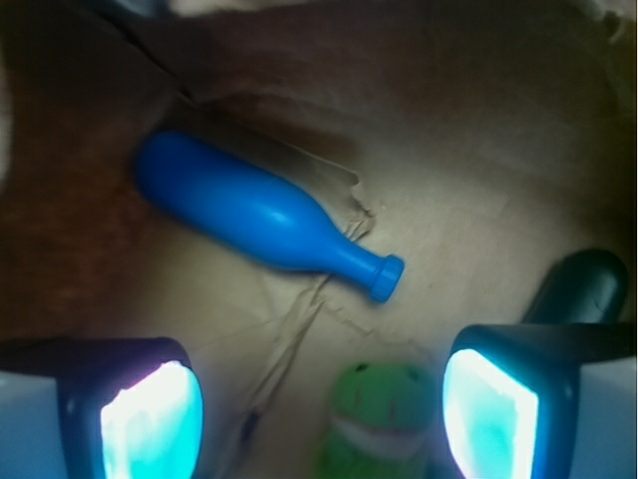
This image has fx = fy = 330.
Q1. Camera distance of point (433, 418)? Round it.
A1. 10 centimeters

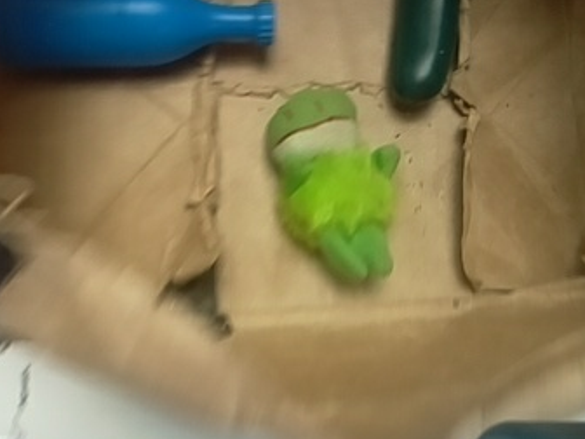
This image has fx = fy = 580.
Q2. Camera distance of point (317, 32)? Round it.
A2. 25 centimeters

